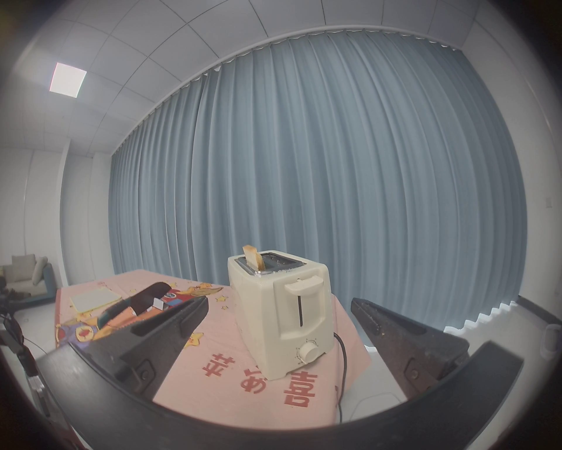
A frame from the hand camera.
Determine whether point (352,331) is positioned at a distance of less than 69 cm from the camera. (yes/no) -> yes
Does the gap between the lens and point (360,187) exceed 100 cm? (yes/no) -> no
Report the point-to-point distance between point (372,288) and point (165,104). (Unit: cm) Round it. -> about 303 cm
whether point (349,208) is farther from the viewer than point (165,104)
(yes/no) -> no
